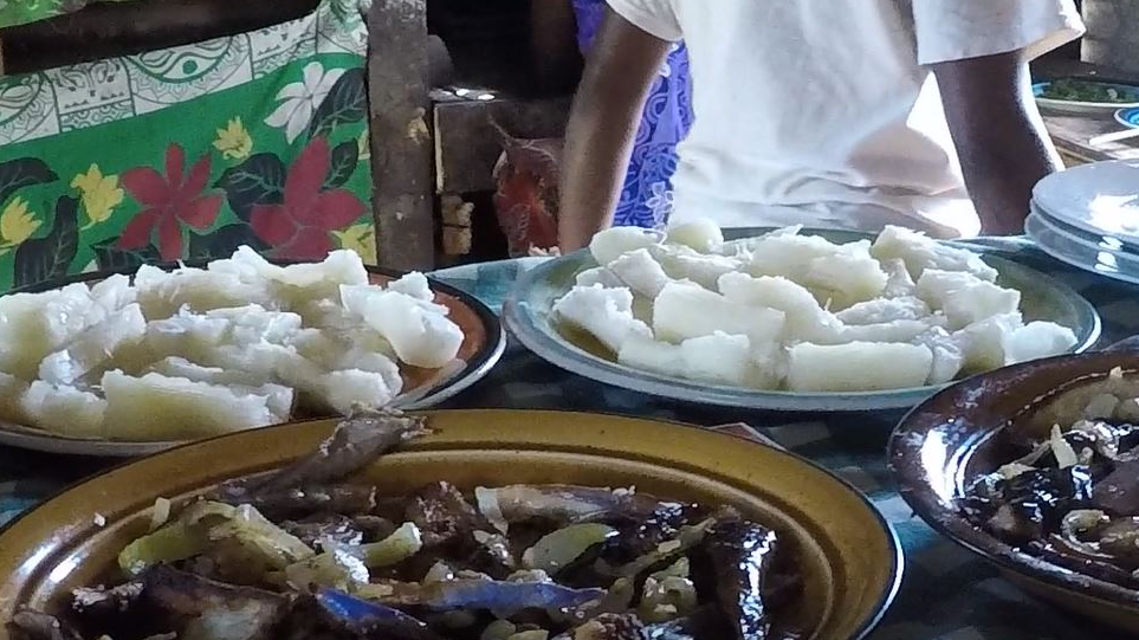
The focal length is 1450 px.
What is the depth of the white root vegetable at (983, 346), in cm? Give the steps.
Endpoints: (954, 334), (1012, 334)
True size ≈ 4.2 cm
Apparent size = 1012 - 954 = 58 px
Depth = focal length × true size / apparent size = 1450 × 4.2 / 58 = 105.0 cm
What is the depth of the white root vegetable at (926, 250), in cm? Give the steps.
Endpoints: (875, 237), (994, 281)
True size ≈ 10.8 cm
Apparent size = √((994 - 875)² + (281 - 237)²) = 127 px
Depth = focal length × true size / apparent size = 1450 × 10.8 / 127 = 123.3 cm
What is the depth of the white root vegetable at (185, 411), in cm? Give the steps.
Endpoints: (105, 407), (290, 412)
True size ≈ 11.9 cm
Apparent size = √((290 - 105)² + (412 - 407)²) = 185 px
Depth = focal length × true size / apparent size = 1450 × 11.9 / 185 = 93.3 cm
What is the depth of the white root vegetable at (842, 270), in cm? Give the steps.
Endpoints: (807, 275), (886, 275)
True size ≈ 6.4 cm
Apparent size = 886 - 807 = 79 px
Depth = focal length × true size / apparent size = 1450 × 6.4 / 79 = 117.5 cm
